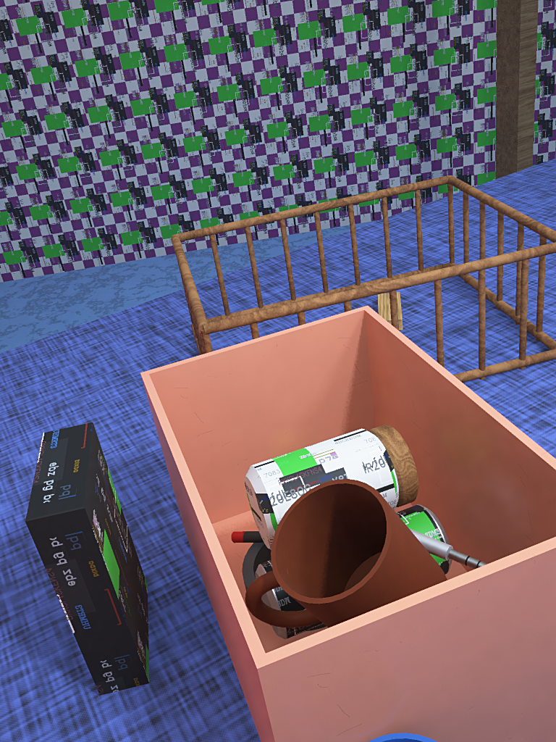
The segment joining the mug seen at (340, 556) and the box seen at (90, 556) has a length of 6.3 inches.
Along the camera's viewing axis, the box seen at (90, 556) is 17.8 inches out.
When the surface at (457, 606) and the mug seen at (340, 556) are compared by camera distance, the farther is the mug seen at (340, 556).
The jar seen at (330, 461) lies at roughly 18.8 inches from the camera.
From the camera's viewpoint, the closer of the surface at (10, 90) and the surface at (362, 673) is the surface at (362, 673).
